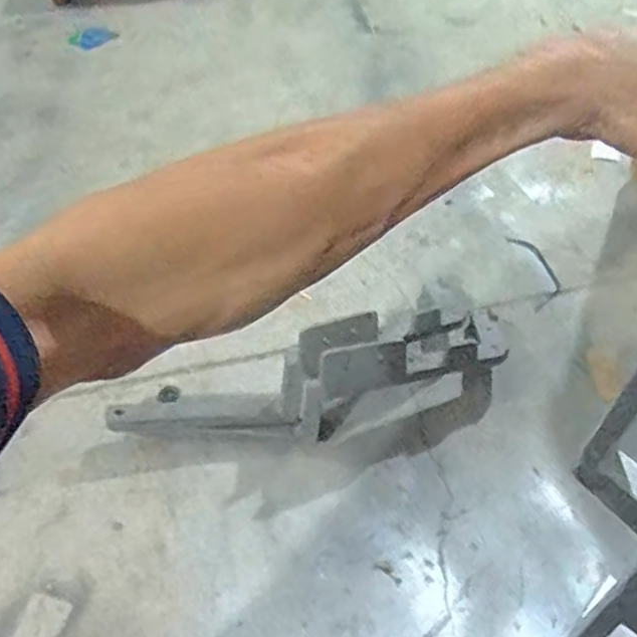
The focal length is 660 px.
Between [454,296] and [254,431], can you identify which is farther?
[454,296]

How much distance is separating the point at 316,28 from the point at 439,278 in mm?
937

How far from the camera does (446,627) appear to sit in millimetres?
665

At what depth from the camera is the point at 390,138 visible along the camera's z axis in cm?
30.0

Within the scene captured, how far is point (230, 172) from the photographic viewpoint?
0.941 feet

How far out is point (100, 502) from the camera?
750 millimetres

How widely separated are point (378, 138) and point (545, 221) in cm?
83.7

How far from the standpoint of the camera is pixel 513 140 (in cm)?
32.5

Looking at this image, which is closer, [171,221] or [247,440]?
[171,221]

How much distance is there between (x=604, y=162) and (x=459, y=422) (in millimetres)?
618

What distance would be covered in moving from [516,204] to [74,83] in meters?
0.837

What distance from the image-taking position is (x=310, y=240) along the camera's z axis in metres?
0.297

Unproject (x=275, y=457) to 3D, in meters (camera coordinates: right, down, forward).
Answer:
(-0.050, 0.164, 0.778)

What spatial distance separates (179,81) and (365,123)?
3.753 ft

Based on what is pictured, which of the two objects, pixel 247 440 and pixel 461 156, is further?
pixel 247 440

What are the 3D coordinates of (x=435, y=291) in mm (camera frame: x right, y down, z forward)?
(172, -39, 972)

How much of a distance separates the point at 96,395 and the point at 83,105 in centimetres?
67.3

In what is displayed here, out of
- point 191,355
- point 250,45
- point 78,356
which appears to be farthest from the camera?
point 250,45

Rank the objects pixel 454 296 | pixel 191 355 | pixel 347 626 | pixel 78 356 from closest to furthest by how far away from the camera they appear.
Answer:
pixel 78 356 < pixel 347 626 < pixel 191 355 < pixel 454 296

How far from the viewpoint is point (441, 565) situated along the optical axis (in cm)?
70.7

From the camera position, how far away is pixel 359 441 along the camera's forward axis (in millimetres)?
795

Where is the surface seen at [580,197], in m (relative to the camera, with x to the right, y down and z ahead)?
(0.436, -0.202, 1.101)

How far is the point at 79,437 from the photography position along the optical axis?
0.815 m
